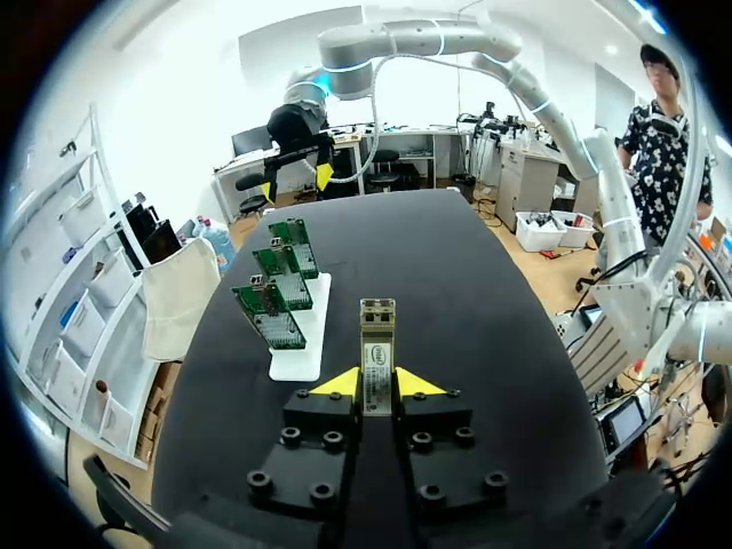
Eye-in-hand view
<question>Let me know the depth of point 475,111.</question>
<answer>2.33 metres</answer>
<question>Of point 370,191 and point 541,193, is the latter farther from the camera?</question>
<answer>nope</answer>
<question>How far apart, point to point, are point 387,142 and point 429,180?</question>
<answer>0.69 metres</answer>
<question>Distance of point 525,263 from the lens?</question>
<answer>1.58 metres</answer>
<question>How far is point 387,142 from where the picture was taken?</question>
<answer>2.46 metres</answer>
<question>For this image, determine the depth of point 553,358.</question>
<answer>0.29 metres</answer>
<question>Distance, point 370,191 to point 475,111?</question>
<answer>1.80 metres</answer>
